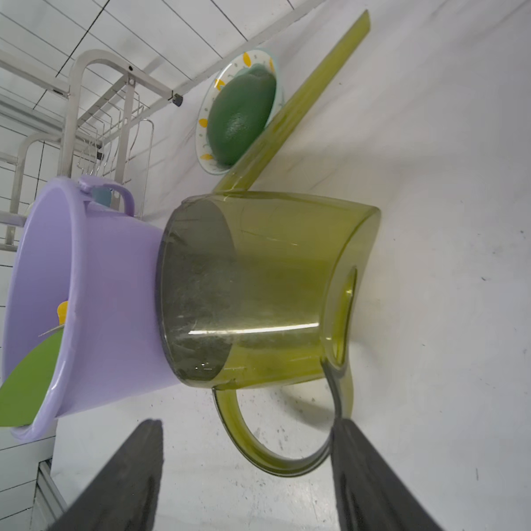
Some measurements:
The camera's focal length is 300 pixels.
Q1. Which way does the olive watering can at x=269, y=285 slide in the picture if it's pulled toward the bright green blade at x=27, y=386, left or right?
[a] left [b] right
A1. a

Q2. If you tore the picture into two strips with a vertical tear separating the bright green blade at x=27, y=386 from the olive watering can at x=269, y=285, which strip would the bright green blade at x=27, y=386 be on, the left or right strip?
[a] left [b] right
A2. a

